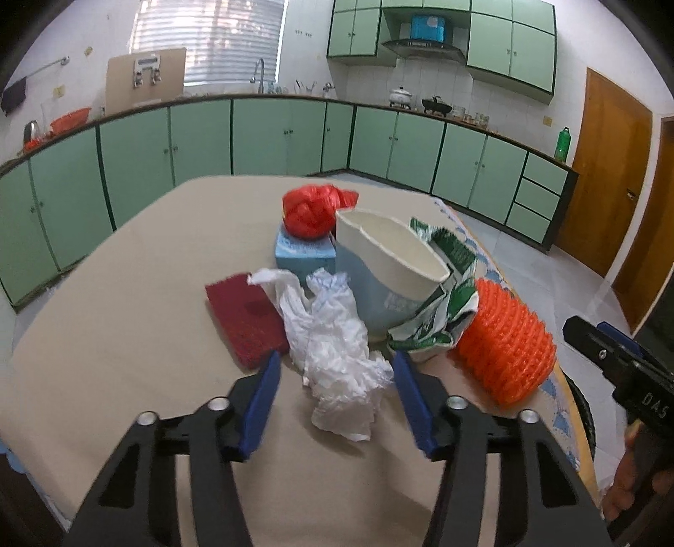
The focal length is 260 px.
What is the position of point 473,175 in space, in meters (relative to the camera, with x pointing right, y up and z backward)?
(1.115, 0.914, -1.769)

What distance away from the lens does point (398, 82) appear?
2110mm

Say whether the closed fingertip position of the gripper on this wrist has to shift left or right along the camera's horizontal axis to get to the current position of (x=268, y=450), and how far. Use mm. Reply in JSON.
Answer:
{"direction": "left", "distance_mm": 35}

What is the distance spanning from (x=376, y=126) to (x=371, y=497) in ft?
8.480

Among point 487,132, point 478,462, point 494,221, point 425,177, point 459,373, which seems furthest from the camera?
point 425,177

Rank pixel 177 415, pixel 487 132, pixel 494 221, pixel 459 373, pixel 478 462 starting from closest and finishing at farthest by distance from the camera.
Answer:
pixel 478 462, pixel 177 415, pixel 459 373, pixel 487 132, pixel 494 221

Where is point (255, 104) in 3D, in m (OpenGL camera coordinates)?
(-0.554, 1.228, -1.351)

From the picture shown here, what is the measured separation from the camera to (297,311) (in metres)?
0.156

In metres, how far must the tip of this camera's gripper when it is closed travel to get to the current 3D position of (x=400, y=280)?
0.050

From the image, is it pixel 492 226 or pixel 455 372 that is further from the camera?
pixel 492 226

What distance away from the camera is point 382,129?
205.6 cm

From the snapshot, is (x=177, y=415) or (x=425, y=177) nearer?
(x=177, y=415)

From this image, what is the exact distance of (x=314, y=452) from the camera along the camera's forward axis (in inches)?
4.48

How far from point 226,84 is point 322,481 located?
2.380m

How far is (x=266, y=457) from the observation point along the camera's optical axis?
4.23 inches

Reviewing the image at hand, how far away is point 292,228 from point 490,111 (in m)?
2.688

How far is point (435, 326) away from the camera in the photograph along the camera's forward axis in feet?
0.425

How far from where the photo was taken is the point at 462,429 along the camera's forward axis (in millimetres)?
61

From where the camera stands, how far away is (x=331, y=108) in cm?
188.9

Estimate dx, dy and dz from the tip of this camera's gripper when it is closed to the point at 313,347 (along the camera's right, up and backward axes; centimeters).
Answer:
(-1.2, 0.3, -0.2)

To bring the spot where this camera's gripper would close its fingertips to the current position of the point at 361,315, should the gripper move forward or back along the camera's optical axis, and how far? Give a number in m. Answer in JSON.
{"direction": "forward", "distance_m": 0.024}

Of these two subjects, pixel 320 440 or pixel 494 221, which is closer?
pixel 320 440

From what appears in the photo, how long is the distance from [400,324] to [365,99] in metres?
3.194

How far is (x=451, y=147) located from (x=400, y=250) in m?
2.174

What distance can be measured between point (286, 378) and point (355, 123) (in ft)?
8.688

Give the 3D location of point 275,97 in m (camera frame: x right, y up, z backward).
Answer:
(-0.440, 1.349, -1.436)

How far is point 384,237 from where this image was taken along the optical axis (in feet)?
0.511
